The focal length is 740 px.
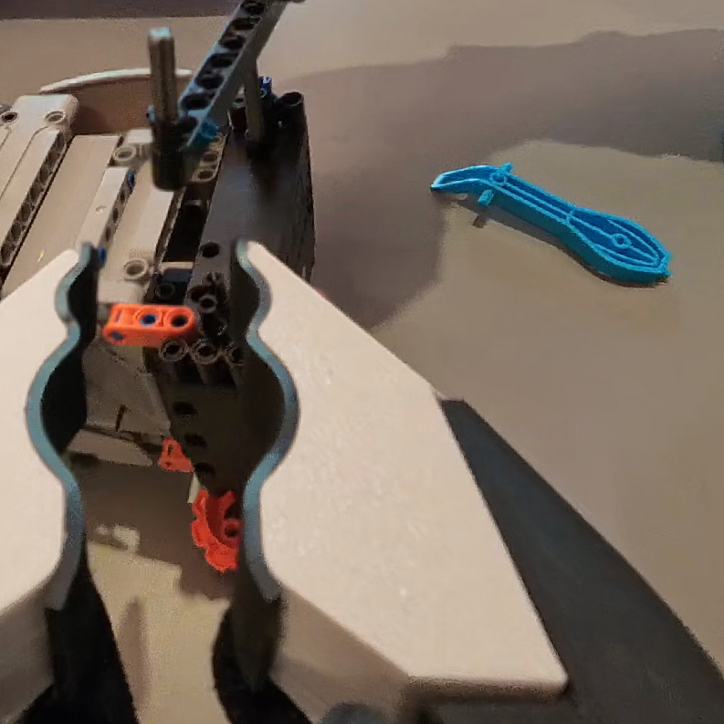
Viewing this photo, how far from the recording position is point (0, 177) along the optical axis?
0.636ft

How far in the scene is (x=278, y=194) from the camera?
214 millimetres

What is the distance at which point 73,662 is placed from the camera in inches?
8.47

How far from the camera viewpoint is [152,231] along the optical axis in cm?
19.2

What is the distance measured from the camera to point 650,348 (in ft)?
1.058

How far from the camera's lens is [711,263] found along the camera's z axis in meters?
0.351

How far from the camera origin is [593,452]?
0.294 metres
